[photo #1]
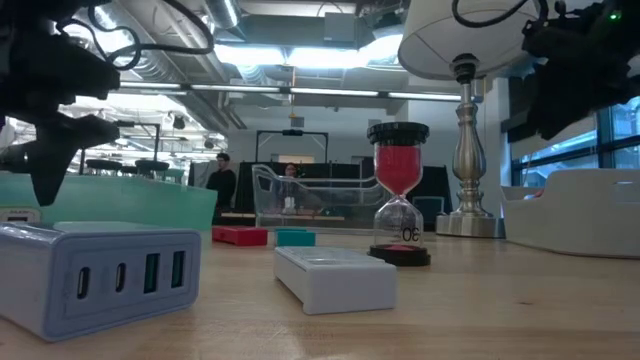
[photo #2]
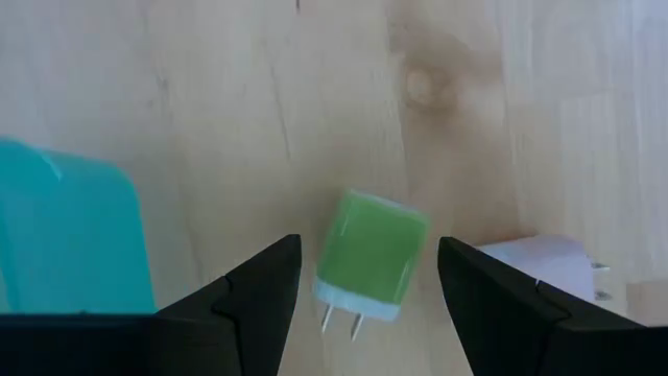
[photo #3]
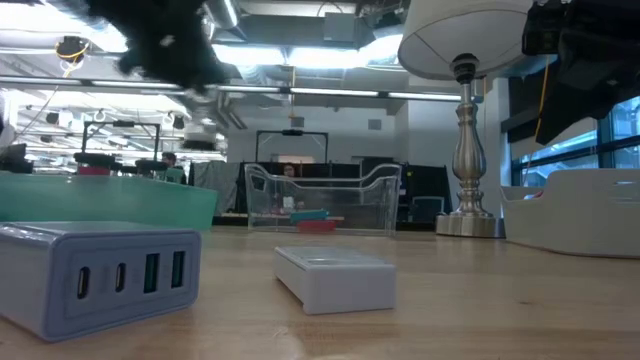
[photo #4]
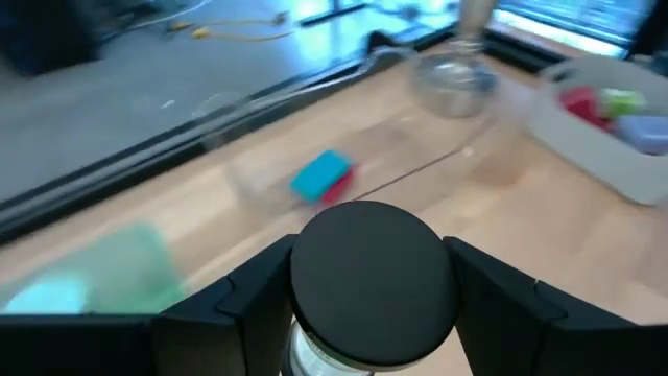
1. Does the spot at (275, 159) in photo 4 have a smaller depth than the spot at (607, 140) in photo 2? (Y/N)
N
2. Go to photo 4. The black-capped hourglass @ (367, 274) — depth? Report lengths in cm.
9.0
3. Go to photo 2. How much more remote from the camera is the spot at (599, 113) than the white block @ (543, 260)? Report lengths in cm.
2.0
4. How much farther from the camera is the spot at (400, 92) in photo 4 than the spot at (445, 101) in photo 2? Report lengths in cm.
40.0
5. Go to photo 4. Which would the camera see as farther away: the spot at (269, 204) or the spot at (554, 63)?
spot at (554, 63)
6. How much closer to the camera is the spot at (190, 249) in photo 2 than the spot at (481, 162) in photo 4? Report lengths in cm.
29.1
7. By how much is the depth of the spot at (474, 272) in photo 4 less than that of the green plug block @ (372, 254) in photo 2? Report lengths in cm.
4.1
